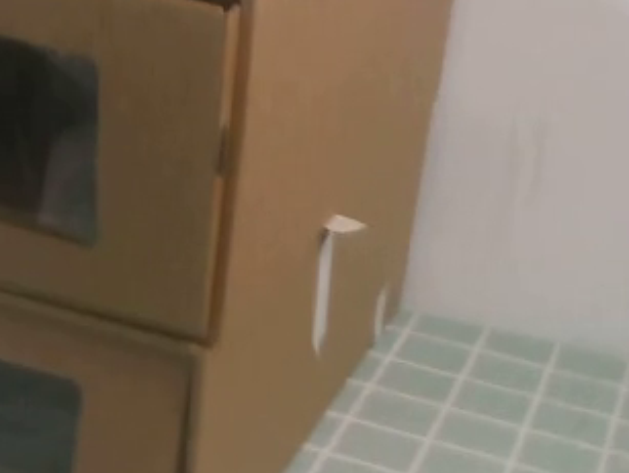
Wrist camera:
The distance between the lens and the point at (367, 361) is 752 mm.
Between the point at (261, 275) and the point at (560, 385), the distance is 317 mm.
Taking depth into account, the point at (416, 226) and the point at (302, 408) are 201 mm apart.
